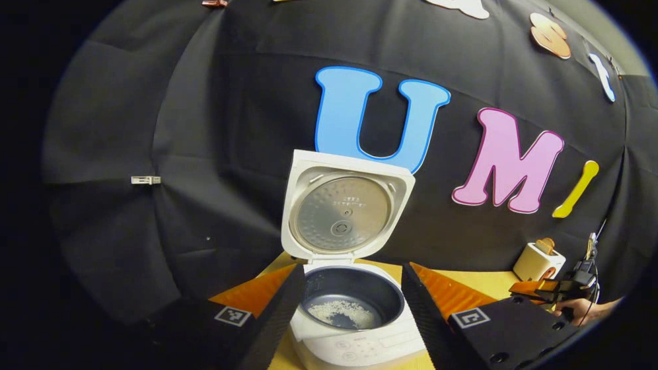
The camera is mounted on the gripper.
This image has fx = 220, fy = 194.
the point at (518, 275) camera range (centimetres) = 52.8
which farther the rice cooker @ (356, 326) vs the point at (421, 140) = point at (421, 140)
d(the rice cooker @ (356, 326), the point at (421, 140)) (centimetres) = 51.6
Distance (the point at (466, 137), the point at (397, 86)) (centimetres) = 22.9
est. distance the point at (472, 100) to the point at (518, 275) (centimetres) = 81.5
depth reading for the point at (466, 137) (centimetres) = 44.0
